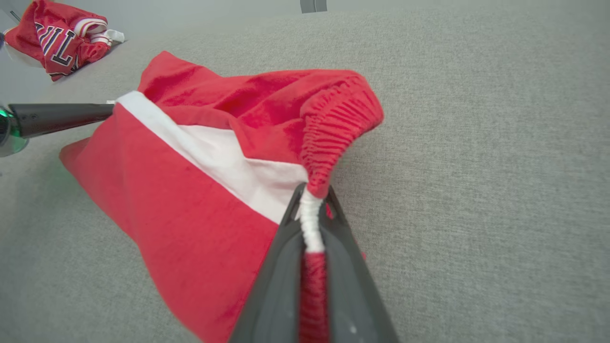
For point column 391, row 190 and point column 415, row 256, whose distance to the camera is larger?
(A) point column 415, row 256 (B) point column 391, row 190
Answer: (B) point column 391, row 190
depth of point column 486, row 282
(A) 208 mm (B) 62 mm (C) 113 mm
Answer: (C) 113 mm
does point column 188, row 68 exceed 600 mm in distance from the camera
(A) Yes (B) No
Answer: (B) No
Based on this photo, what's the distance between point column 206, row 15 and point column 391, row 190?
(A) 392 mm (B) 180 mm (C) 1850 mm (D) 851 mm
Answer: (D) 851 mm
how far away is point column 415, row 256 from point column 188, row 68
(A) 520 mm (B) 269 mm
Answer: (B) 269 mm
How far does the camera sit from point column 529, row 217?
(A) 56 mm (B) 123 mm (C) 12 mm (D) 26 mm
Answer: (B) 123 mm
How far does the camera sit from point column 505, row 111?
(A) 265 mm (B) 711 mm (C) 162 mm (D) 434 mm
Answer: (C) 162 mm
